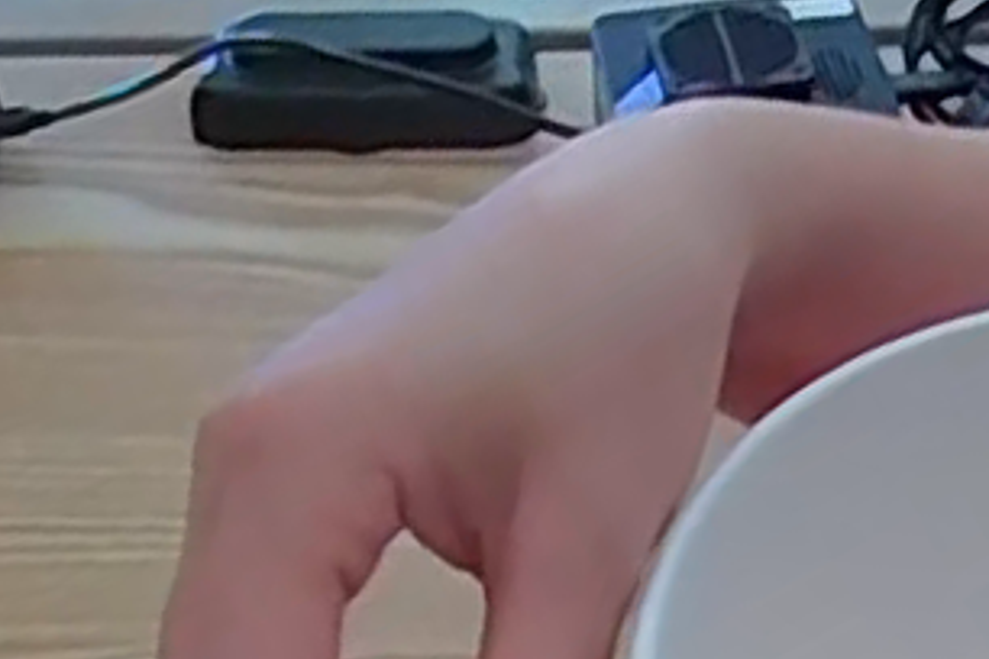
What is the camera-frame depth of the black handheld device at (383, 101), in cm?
56.8
